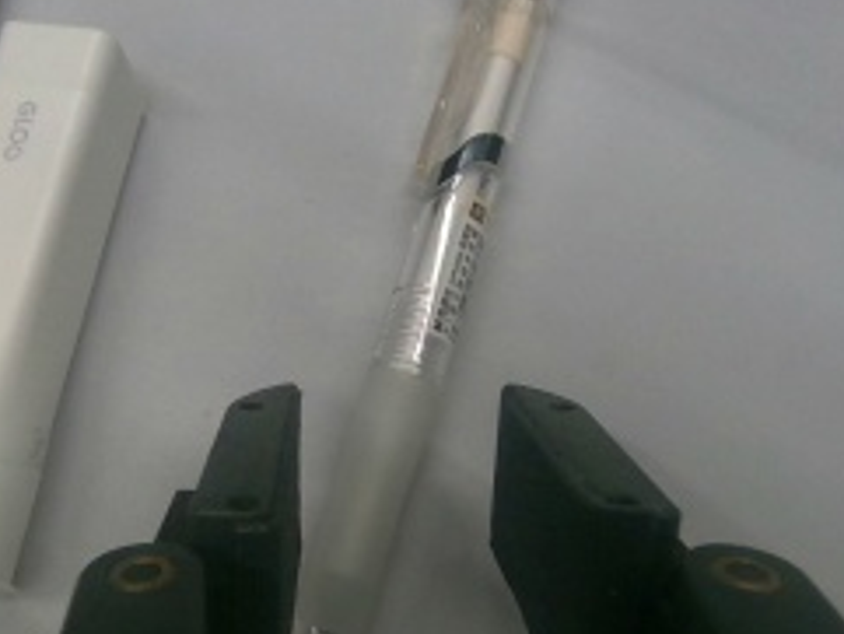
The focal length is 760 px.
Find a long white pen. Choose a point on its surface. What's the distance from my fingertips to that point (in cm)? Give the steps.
Where the fingertips would meet: at (379, 443), depth: about 11.2 cm
Long white pen: at (495, 15), depth: about 13.5 cm
Ahead = object depth - fingertip depth = 13.5 - 11.2 = 2.3 cm
Right of the fingertips: about 2.3 cm
Down from the fingertips: about -7.5 cm
Total distance = sqrt(ahead^2 + right^2 + down^2) = sqrt(2.3^2 + 2.3^2 + (-7.5)^2) = 8.2 cm
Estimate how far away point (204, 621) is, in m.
0.062
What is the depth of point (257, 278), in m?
0.129
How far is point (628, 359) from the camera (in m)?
0.122
